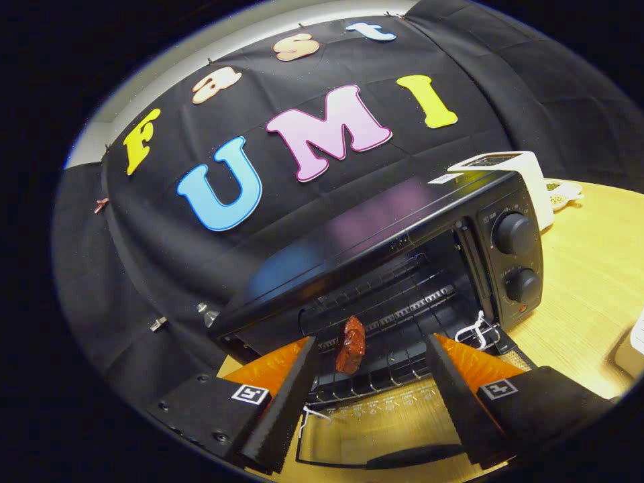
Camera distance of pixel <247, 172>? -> About 27.6in.
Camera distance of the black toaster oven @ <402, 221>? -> About 5.8in.
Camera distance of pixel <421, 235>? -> About 5.2in.
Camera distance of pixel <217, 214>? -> About 28.9in.
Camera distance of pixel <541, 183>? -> About 8.0in.
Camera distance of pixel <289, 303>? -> About 5.9in.
